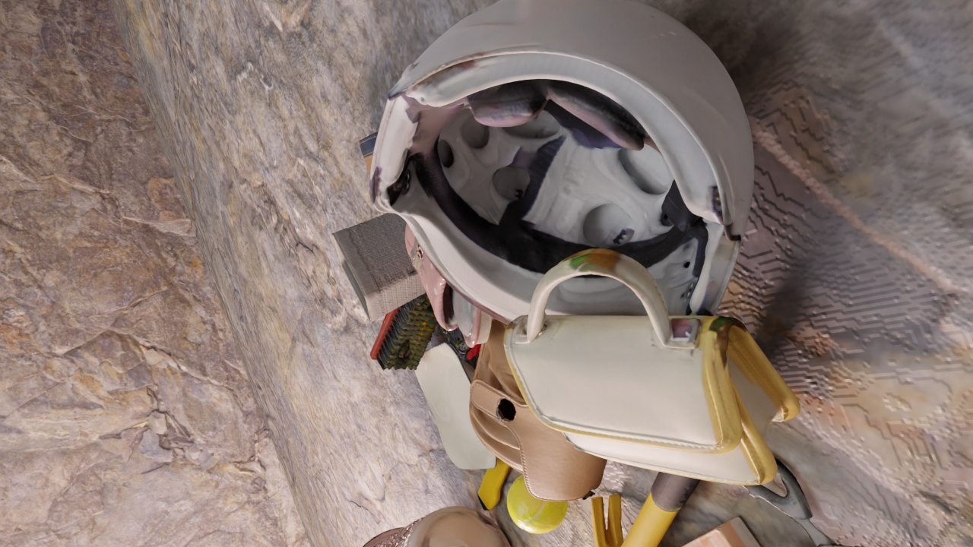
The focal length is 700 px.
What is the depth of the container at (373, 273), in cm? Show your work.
Endpoints: (366, 220), (396, 308)
Physical size ≈ 10.5 cm
Apparent size = √((396 − 366)² + (308 − 220)²) = 93 px
Distance = focal length × physical size ÷ apparent size = 700 × 10.5 ÷ 93 = 79.0 cm
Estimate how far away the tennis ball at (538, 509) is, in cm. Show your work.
Endpoints: (506, 492), (560, 523)
Physical size ≈ 6.7 cm
Apparent size = √((560 − 506)² + (523 − 492)²) = 62 px
Distance = focal length × physical size ÷ apparent size = 700 × 6.7 ÷ 62 = 75.6 cm
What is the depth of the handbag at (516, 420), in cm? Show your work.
Endpoints: (480, 352), (588, 495)
Physical size ≈ 16.0 cm
Apparent size = √((588 − 480)² + (495 − 352)²) = 179 px
Distance = focal length × physical size ÷ apparent size = 700 × 16.0 ÷ 179 = 62.6 cm
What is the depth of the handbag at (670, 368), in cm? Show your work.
Endpoints: (514, 321), (776, 472)
Physical size ≈ 18.4 cm
Apparent size = √((776 − 514)² + (472 − 321)²) = 302 px
Distance = focal length × physical size ÷ apparent size = 700 × 18.4 ÷ 302 = 42.6 cm
